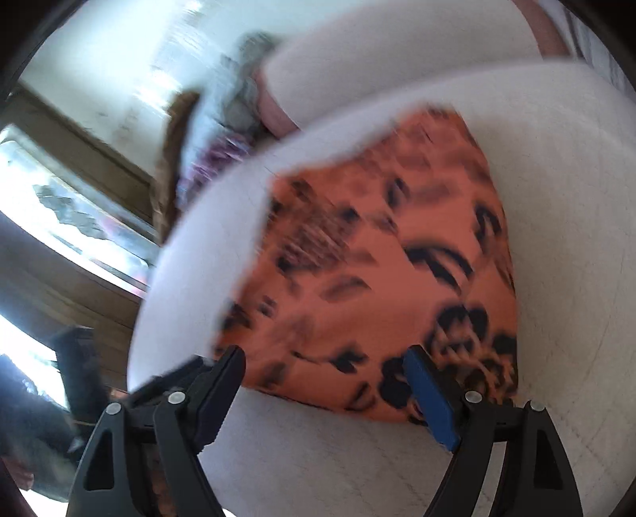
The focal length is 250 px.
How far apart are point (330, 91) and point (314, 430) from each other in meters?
0.601

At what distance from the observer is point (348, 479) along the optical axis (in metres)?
0.142

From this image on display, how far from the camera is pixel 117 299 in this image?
0.846 metres

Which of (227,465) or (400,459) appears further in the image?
(227,465)

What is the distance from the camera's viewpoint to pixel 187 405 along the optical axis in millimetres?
66

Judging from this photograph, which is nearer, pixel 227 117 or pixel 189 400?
pixel 189 400

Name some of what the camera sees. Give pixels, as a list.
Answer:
- garment [377,258]

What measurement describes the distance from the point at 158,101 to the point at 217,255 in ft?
3.346

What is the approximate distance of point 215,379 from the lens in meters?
0.081

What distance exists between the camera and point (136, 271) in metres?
0.978

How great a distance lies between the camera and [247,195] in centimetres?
49.2

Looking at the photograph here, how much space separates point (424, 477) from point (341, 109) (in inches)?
24.64

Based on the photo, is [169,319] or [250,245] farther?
[169,319]

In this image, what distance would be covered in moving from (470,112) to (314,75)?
1.196 feet

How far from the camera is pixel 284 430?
193 millimetres

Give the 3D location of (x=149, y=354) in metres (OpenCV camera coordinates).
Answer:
(-0.435, 0.190, 0.483)

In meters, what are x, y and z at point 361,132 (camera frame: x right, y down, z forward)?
(0.064, -0.243, 0.349)

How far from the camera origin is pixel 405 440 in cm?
13.5
